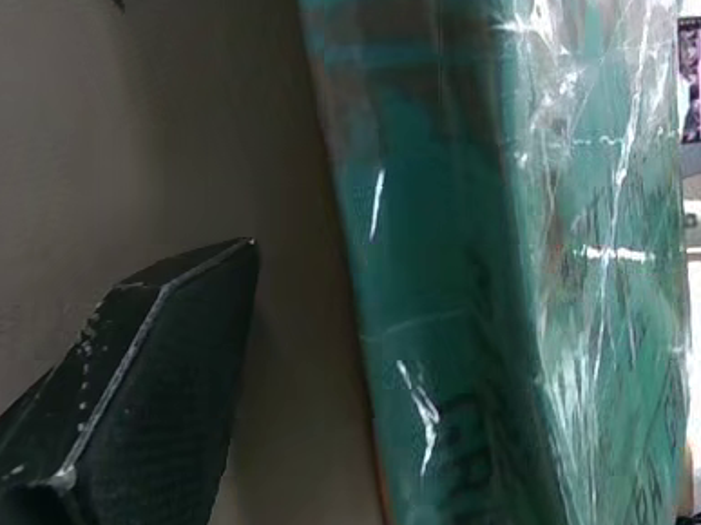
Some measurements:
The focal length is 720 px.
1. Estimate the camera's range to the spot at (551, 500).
Around 3.0 in
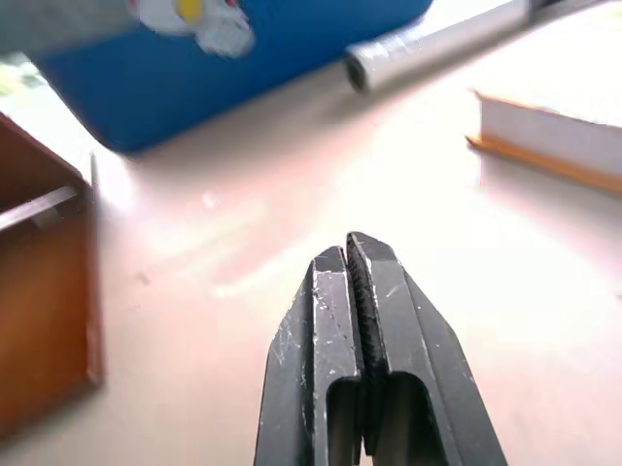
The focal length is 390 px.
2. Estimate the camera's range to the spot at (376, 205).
Around 7.4 in
